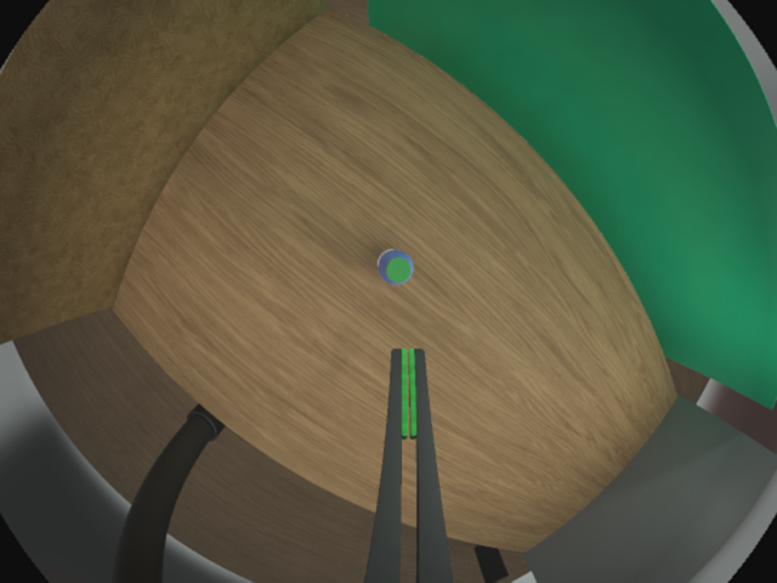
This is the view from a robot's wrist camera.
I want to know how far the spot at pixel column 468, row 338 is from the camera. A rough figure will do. about 0.51 m
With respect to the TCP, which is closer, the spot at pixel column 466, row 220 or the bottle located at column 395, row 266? the bottle located at column 395, row 266
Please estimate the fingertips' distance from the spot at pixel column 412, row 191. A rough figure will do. about 0.40 m
